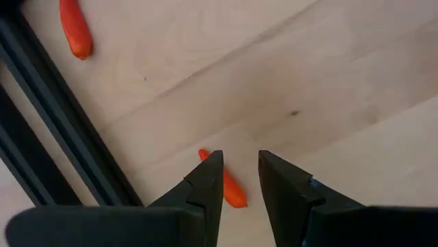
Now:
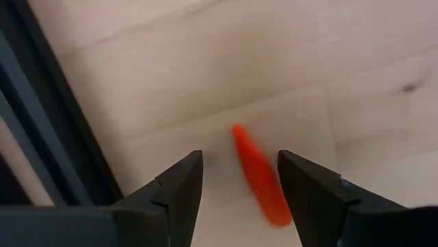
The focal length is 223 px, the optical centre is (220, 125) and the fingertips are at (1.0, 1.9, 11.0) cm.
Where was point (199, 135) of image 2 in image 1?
[182, 159]
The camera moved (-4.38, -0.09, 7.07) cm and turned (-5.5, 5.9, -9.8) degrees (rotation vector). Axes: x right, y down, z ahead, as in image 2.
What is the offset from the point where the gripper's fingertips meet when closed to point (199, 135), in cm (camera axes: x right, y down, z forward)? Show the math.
Match in image 1: (182, 159)
Lens distortion: small
Corrected for the turn = (182, 159) rotated by (5.5, -5.9, 9.8) degrees = (155, 129)
Shift in x = 155 - 199 = -44 px
Pixels from centre = 155 - 220 = -65 px
Depth = (focal length · move right - pixels from centre · move ahead) / shift = (223 · (-4.38) - (-65) · 7.07) / (-44) = (-976.74 - (-459.55)) / (-44) = -517.19 / (-44) = 11.8 cm
Right of the camera = (x - centre x) · depth / focal length = (199 - 220) · 11.8 / 223 = -1.1 cm
Down from the camera = (y - centre y) · depth / focal length = (135 - 125) · 11.8 / 223 = 0.5 cm
Offset = (right, down, depth) - fingertips = (-1.1, 0.5, 11.8) - (1.0, 1.9, 11.0) = (-2.1, -1.4, 0.8) cm
Would the fingertips close on that exact spot? maybe
